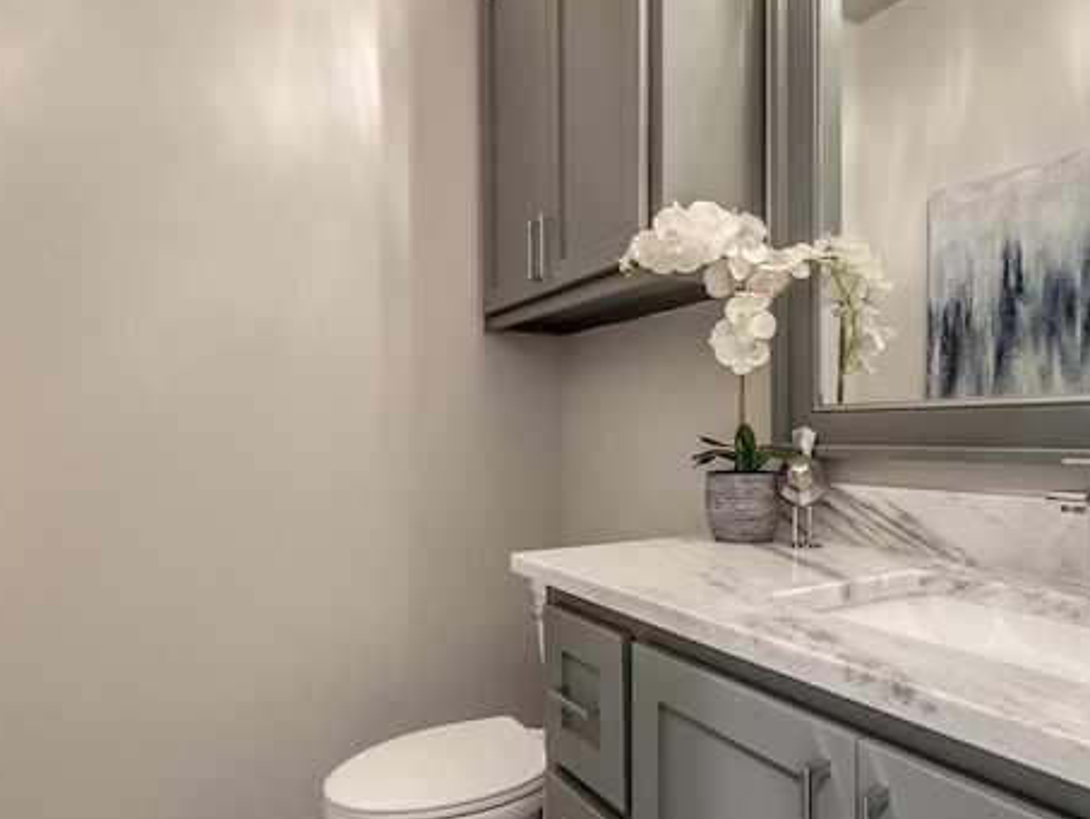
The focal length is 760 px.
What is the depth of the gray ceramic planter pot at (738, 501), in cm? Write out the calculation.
Opposite edges: (704, 502), (781, 502)
Actual size: about 13.9 cm
Apparent size = 781 - 704 = 77 px
Distance = focal length * actual size / apparent size = 760 * 13.9 / 77 = 137.2 cm
